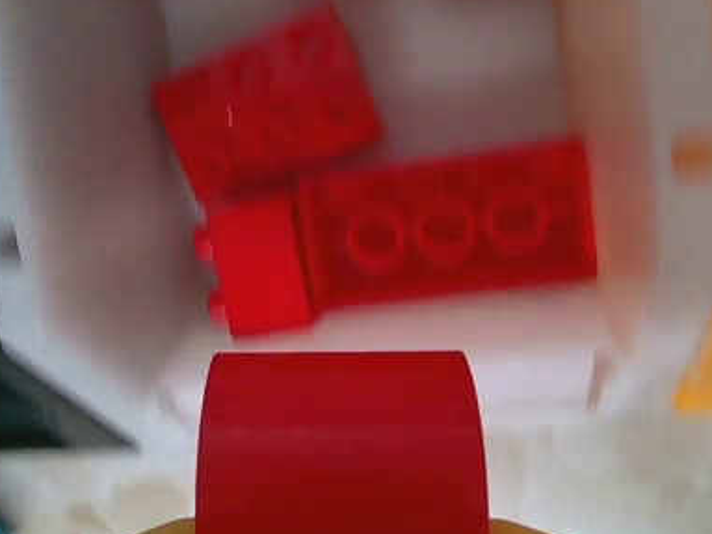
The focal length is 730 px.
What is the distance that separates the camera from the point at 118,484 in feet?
0.707

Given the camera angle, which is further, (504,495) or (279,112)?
(504,495)

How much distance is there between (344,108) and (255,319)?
0.052 m

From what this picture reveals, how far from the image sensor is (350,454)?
75mm

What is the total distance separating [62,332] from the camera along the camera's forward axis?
130 mm

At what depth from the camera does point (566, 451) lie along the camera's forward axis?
0.195m

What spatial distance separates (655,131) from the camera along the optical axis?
0.352ft

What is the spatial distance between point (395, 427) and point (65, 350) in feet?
0.264

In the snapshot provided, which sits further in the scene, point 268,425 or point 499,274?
point 499,274

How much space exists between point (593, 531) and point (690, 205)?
0.121 metres

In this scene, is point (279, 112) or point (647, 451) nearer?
point (279, 112)

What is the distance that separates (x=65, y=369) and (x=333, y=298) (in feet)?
0.204

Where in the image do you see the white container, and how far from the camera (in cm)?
[51, 201], 13.0 cm

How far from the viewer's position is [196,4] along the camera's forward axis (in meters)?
0.189

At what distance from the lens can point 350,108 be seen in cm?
17.0

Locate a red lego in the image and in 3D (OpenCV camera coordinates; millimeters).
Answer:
[341, 480], at (-2, 22, 75)

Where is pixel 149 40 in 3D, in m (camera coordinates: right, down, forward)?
(-0.051, -0.056, 0.180)

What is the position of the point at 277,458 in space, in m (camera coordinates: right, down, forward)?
(-0.008, 0.020, 0.075)

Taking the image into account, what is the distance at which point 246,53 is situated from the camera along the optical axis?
171 millimetres
